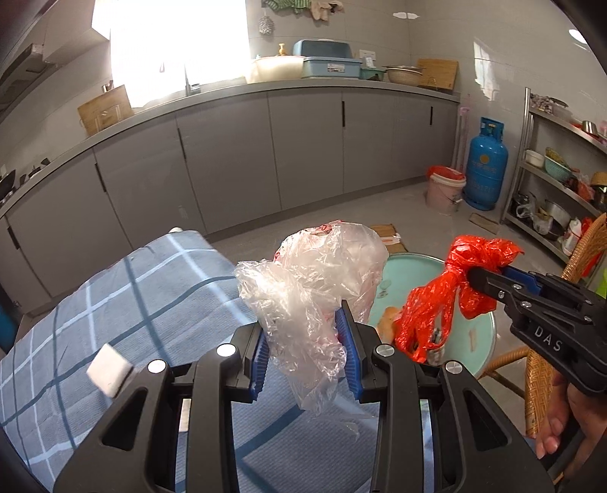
I'm trying to figure out if the blue checked tablecloth at (132, 299) or the red bag at (447, 295) is closer to the camera. Which?
the red bag
What's the camera depth reading for the bin at (470, 326), in meters?
~0.262 m
Quick one: the spot at (352, 140) or the spot at (320, 209), which is farther out from the camera?
the spot at (320, 209)
From the camera's viewpoint, is the spot at (350, 184) closer in than the spot at (267, 170)?
no
How far is the bin at (470, 326) to the red bag at (447, 295), in meters?
~0.197 m
Measure how far the spot at (409, 190) and the blue checked tablecloth at (132, 299) are from each other. Answer in meters.
~1.744 m
Camera distance of the spot at (409, 190), in meters?
~1.580 m
What's the spatial distance between the spot at (244, 134) and the spot at (350, 184), in meters?
~0.718 m
